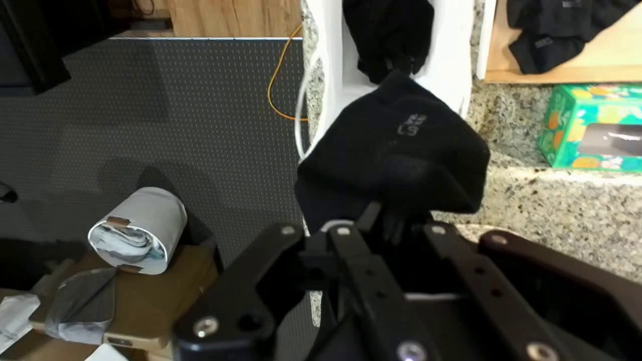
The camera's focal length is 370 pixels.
[request] Work out how far point column 65, row 219 is from the camera's viewpoint. Tell me briefly.
[reply] 2.32 m.
[request] Work out how far point column 253, row 264 is from the camera's viewpoint. Tell me briefly.
[reply] 0.11 m.
[request] Work out how far point column 61, row 305 is from the camera's viewpoint. Tell me briefly.
[reply] 1.76 m.
[request] Work out how far point column 411, row 130 is from the camera's viewpoint. Tell me briefly.
[reply] 0.17 m.
[request] Work out how far point column 286, row 190 is from the camera's viewpoint. Tell me briefly.
[reply] 1.93 m.
[request] Work out how far point column 54, row 332 is from the camera's viewpoint. Tell me briefly.
[reply] 1.73 m.
[request] depth of point column 425, row 128
Tell me briefly.
[reply] Maybe 0.17 m.
